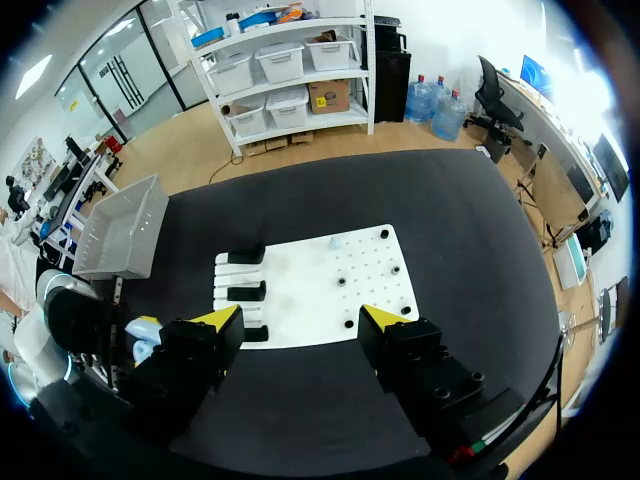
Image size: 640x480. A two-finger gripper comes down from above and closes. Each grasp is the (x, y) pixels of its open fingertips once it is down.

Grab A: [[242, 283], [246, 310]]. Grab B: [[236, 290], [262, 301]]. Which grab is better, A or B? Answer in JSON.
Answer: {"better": "A", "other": "too_narrow"}

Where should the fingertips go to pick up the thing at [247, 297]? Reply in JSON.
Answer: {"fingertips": [[250, 282], [251, 310]]}

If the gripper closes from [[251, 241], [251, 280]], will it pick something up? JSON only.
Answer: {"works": true}

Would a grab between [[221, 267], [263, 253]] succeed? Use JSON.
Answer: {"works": false, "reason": "finger_hits_object"}

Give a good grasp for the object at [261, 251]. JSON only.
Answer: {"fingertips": [[237, 277], [267, 240]]}

